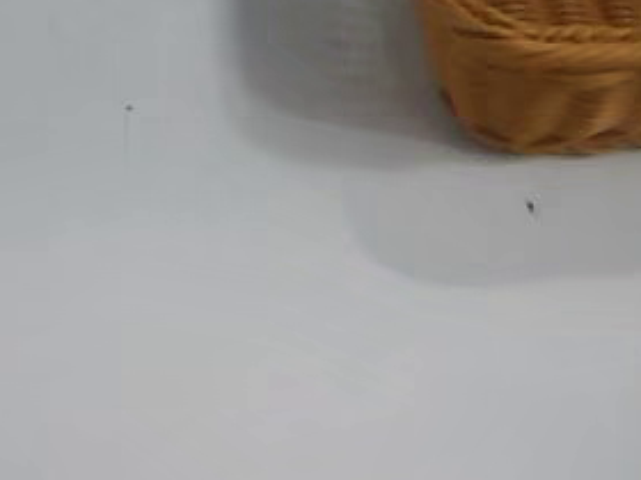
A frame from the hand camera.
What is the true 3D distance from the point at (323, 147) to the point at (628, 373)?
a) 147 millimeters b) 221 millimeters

a)

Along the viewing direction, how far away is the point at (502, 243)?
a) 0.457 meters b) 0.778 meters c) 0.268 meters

a)

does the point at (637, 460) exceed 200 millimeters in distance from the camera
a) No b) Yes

b)

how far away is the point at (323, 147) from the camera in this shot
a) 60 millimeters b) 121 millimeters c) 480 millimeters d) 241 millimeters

c)

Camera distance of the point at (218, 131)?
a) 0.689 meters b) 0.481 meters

b)

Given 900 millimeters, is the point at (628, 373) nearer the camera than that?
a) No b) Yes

b)

